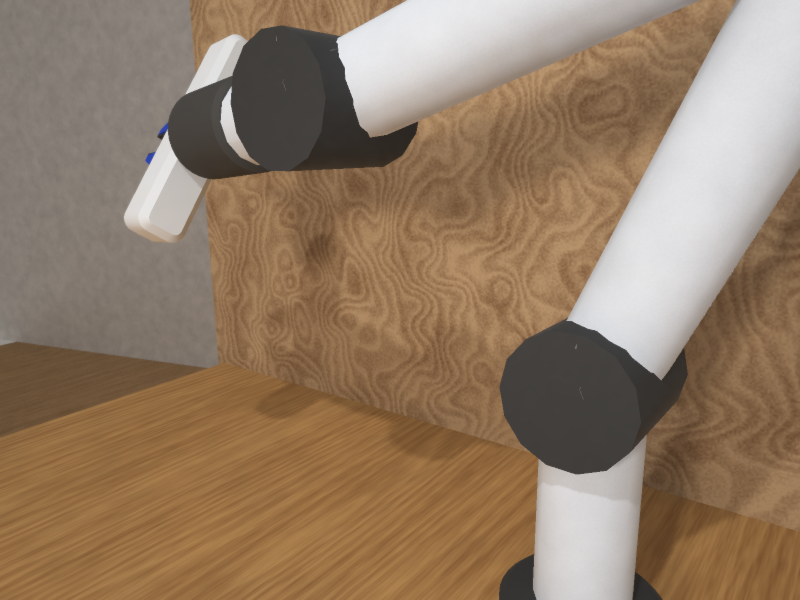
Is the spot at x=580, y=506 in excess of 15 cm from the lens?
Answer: yep
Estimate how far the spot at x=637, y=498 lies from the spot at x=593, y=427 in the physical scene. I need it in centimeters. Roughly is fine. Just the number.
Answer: 6
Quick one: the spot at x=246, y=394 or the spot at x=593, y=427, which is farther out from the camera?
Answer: spot at x=246, y=394
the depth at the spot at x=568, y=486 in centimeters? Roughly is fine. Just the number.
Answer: 30
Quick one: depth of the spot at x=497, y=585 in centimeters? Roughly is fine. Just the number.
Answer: 40
